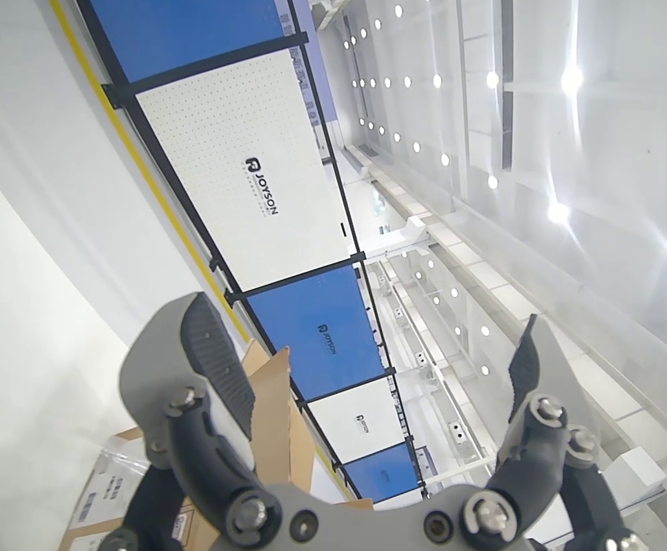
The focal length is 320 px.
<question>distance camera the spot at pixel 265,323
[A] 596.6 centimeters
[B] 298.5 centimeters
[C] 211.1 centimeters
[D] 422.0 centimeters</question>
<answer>[B]</answer>
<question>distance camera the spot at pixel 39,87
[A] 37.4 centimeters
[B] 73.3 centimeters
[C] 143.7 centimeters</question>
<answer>[C]</answer>
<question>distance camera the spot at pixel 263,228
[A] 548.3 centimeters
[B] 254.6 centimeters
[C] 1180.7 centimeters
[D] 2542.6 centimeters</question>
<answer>[B]</answer>
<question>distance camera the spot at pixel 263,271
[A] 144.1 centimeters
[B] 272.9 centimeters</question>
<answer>[B]</answer>
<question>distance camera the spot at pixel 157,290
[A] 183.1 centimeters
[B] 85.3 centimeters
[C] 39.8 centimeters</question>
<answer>[A]</answer>
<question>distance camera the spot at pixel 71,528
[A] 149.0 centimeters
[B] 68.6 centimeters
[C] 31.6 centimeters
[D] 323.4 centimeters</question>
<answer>[C]</answer>
